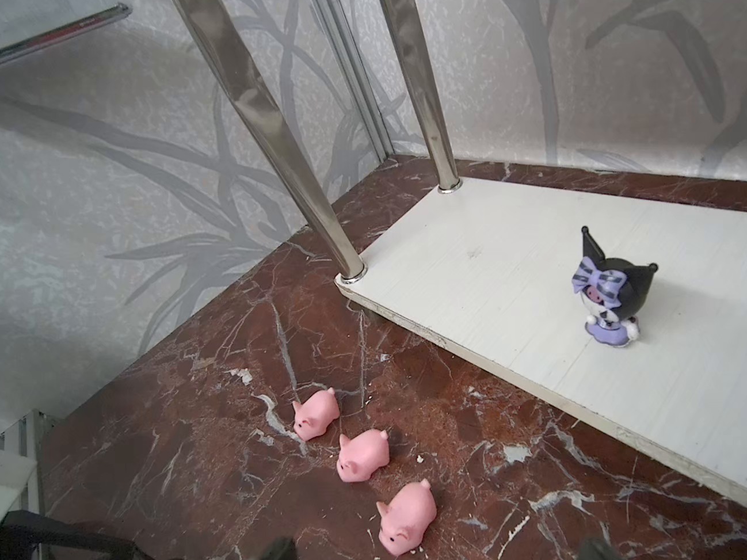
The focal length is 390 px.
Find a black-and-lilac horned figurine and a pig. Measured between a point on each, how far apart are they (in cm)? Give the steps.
Black-and-lilac horned figurine: pixel (609, 282), depth ≈ 21.7 cm
Pig: pixel (410, 513), depth ≈ 26.8 cm
Difference across the image ≈ 18.2 cm
Depth difference = 26.8 - 21.7 = 5.1 cm
Straight-line distance = √(difference across the image² + depth difference²) = √(18.2² + 5.1²) = 18.9 cm
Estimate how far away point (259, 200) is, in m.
0.713
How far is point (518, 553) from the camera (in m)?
0.253
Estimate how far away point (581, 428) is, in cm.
29.3
